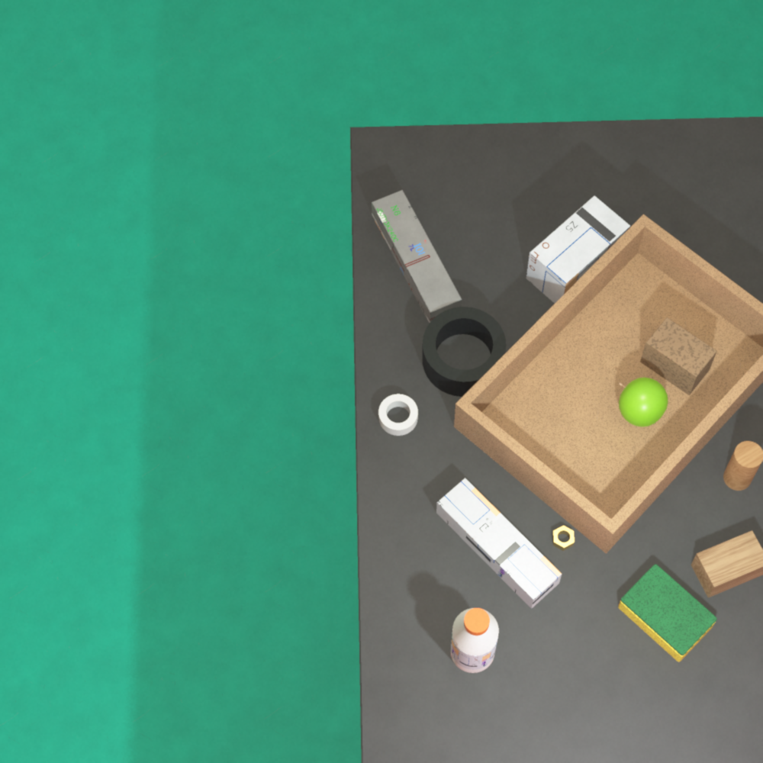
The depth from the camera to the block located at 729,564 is 6.7 ft.
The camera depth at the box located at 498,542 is 6.8 ft.
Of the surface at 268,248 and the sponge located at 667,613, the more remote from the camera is the surface at 268,248.
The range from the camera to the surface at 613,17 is 10.7 ft.
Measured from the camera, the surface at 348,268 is 9.9 ft away.
